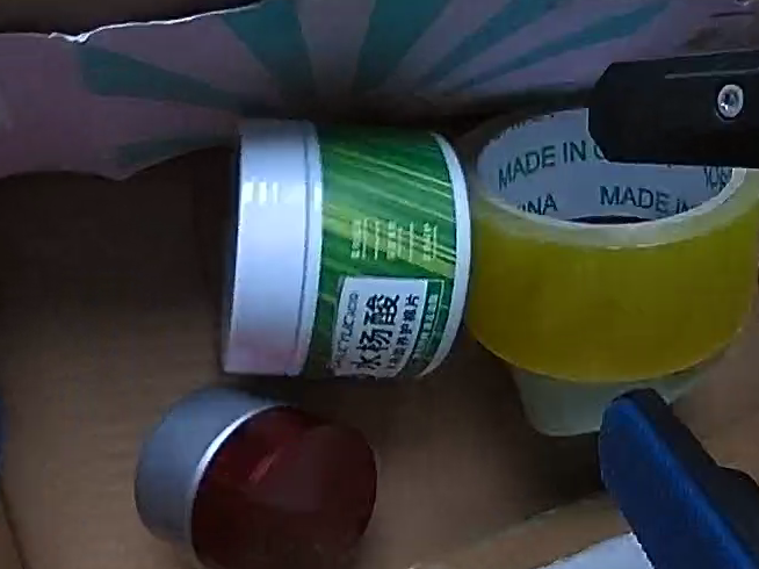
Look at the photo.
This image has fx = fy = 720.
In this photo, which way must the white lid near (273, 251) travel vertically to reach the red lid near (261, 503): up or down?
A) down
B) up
A) down
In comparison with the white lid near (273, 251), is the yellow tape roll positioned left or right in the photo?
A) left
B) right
B) right
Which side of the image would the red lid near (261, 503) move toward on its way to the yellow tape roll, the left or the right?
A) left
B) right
B) right
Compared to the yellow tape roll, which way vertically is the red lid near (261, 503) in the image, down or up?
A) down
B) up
A) down
